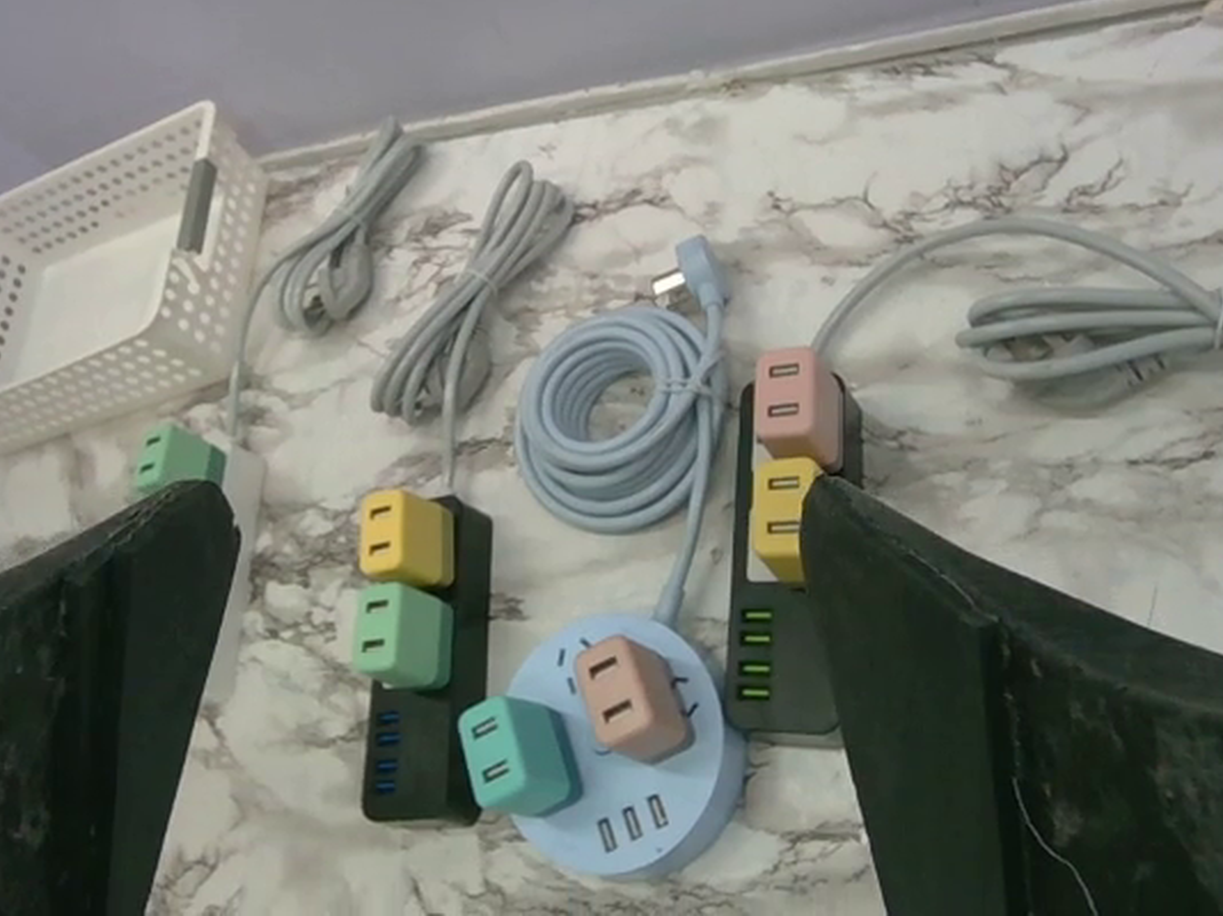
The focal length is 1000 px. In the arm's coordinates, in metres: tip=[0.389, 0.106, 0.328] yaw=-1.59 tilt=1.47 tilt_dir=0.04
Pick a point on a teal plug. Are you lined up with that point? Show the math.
Teal plug: at (523, 777)
Spot straight below the gripper: (918, 814)
Error right in the picture ≈ -0.130 m
Error up in the picture ≈ 0.013 m
Picture right, in the arm's axes = (cos(yaw), sin(yaw)) = (cos(-1.59), sin(-1.59)) = (-0.019, -1.000)
Picture up, in the arm's axes = (-sin(yaw), cos(yaw)) = (1.000, -0.019)
Move = error right * picture right + error up * picture up = -0.130 * (-0.019, -1.000) + 0.013 * (1.000, -0.019) = (0.015, 0.130) m
Target = tip + move = (0.389, 0.106) + (0.015, 0.130) = (0.404, 0.236) m
Distance to move = sqrt(0.015^2 + 0.130^2) = 0.131 m
Lined up (within 0.02 m)? 0.131 >= 0.02, so no
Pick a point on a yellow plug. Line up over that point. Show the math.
Yellow plug: at (401, 520)
Spot straight below the gripper: (918, 814)
Error right in the picture ≈ -0.197 m
Error up in the picture ≈ 0.133 m
Picture right, in the arm's axes = (cos(yaw), sin(yaw)) = (cos(-1.59), sin(-1.59)) = (-0.019, -1.000)
Picture up, in the arm's axes = (-sin(yaw), cos(yaw)) = (1.000, -0.019)
Move = error right * picture right + error up * picture up = -0.197 * (-0.019, -1.000) + 0.133 * (1.000, -0.019) = (0.137, 0.194) m
Target = tip + move = (0.389, 0.106) + (0.137, 0.194) = (0.526, 0.300) m
Distance to move = sqrt(0.137^2 + 0.194^2) = 0.237 m
Lined up before the move (within 0.02 m)? 0.237 >= 0.02, so no
